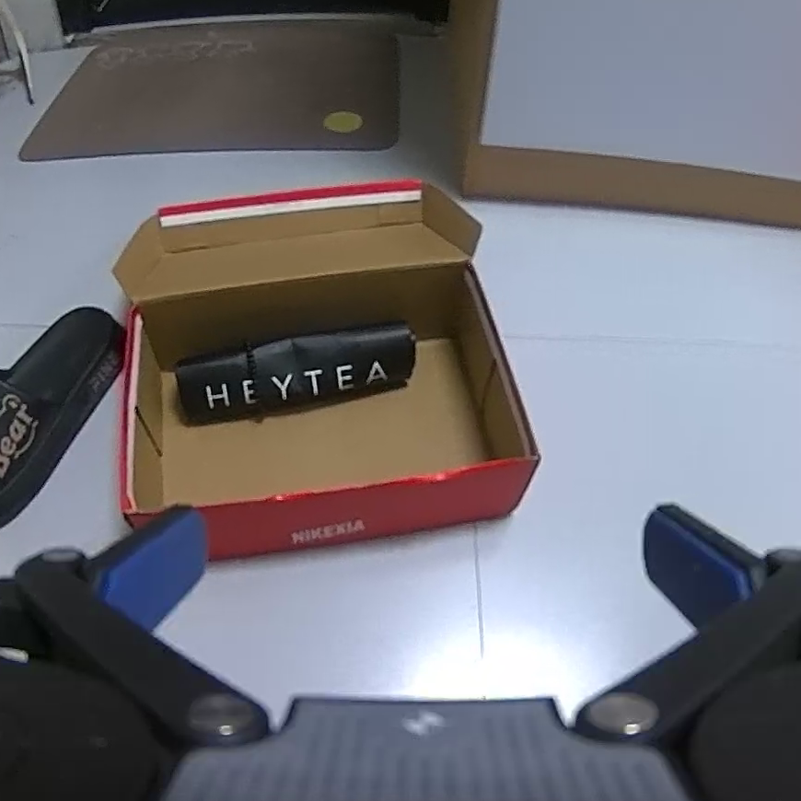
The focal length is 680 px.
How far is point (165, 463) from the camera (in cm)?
54.7
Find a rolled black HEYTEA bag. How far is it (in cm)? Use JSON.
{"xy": [297, 384], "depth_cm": 56.4}
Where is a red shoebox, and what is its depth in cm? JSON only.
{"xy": [374, 513], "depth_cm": 47.7}
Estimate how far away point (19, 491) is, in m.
0.494
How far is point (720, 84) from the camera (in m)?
0.636
